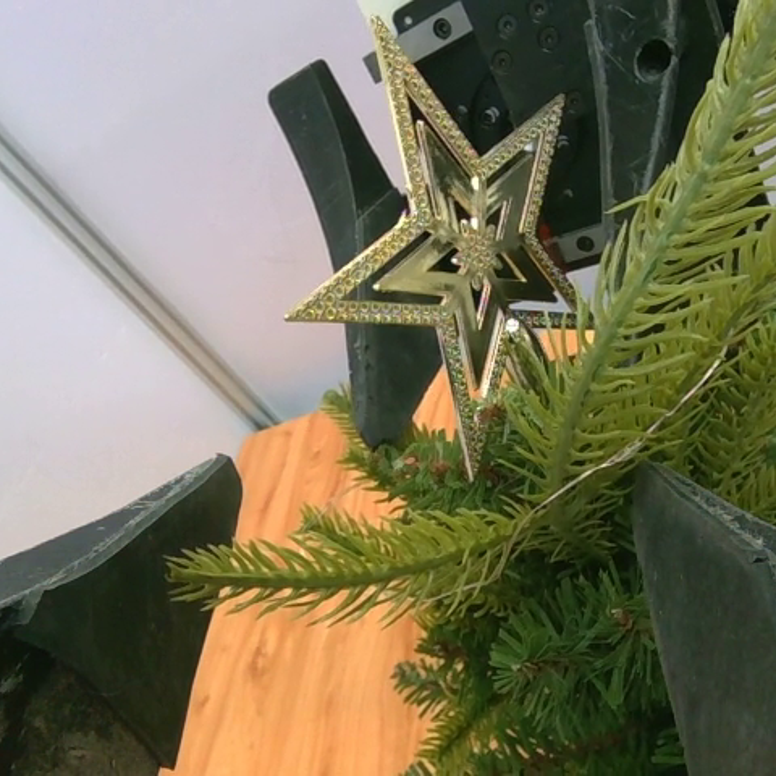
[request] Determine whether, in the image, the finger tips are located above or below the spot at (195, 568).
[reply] above
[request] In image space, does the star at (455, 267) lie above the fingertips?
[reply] yes
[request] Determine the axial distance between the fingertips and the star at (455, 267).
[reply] around 32 millimeters
